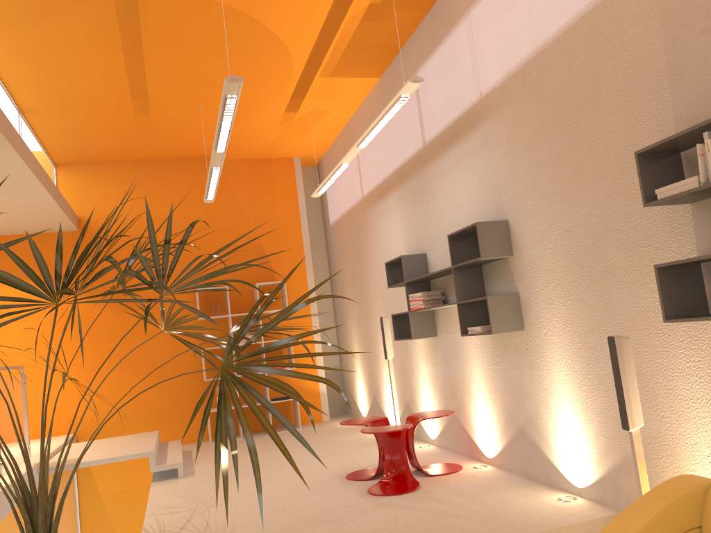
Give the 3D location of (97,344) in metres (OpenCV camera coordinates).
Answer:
(-3.35, 1.01, 7.99)

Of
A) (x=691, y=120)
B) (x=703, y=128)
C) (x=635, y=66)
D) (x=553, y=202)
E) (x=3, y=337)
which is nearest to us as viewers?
(x=703, y=128)

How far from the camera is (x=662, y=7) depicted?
9.57 feet

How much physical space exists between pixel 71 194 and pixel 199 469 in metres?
4.18

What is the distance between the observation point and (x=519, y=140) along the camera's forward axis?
13.7 ft

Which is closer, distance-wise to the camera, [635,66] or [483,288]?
[635,66]

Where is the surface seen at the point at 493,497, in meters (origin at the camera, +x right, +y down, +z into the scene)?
(0.91, 1.52, 4.06)

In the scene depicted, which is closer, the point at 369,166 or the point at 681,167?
the point at 681,167

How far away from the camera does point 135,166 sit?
8436 mm

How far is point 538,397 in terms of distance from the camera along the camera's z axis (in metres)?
4.21

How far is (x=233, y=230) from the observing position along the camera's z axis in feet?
28.5

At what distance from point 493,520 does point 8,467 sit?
3.74 meters

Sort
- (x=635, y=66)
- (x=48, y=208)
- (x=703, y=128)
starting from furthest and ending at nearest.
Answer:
(x=48, y=208) > (x=635, y=66) > (x=703, y=128)

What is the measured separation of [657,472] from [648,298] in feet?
2.98

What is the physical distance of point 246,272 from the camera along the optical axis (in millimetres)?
8653

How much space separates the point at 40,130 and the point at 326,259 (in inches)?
169

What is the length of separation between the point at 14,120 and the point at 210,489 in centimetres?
408

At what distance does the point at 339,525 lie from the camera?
3.85m

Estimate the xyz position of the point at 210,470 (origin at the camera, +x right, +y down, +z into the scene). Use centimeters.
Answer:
(-145, 204, 615)

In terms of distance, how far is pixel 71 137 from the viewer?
7.25 meters

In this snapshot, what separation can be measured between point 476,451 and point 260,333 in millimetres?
3247

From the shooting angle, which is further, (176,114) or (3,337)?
(3,337)

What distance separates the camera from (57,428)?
7.73 metres
